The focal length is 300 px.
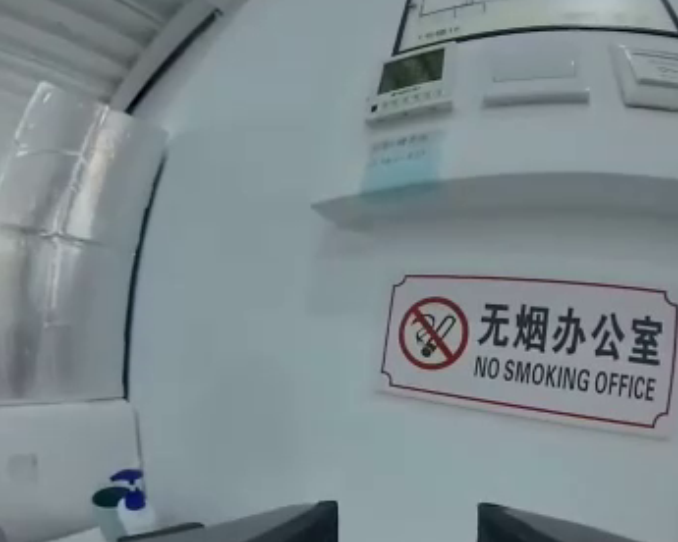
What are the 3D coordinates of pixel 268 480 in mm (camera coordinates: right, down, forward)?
(-104, 258, 321)

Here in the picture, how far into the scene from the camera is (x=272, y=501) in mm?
309

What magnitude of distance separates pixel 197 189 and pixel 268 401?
0.462 metres

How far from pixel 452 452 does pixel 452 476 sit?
22mm

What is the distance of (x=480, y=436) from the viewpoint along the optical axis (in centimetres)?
19.8

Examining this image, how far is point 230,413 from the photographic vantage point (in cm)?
38.9

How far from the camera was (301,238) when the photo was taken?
1.268 ft

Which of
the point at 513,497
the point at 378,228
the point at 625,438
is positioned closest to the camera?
the point at 625,438

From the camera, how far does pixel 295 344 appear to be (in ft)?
1.136

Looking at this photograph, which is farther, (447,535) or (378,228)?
(378,228)

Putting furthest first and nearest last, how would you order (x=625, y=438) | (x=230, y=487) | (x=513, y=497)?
(x=230, y=487)
(x=513, y=497)
(x=625, y=438)

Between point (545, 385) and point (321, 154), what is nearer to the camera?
point (545, 385)

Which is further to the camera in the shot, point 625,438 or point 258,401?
point 258,401

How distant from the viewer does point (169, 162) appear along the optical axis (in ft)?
2.540

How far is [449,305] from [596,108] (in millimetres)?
207

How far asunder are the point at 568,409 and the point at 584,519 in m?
0.096

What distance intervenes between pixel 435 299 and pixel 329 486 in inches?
9.11

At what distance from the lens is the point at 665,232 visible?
15.6cm

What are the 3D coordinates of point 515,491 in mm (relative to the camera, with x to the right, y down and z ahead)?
(139, 174, 164)

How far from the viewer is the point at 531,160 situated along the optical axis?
0.646 feet

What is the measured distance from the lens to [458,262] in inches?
10.13

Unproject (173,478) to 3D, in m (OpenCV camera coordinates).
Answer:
(-0.340, 0.365, 0.459)

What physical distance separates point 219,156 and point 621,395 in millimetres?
706
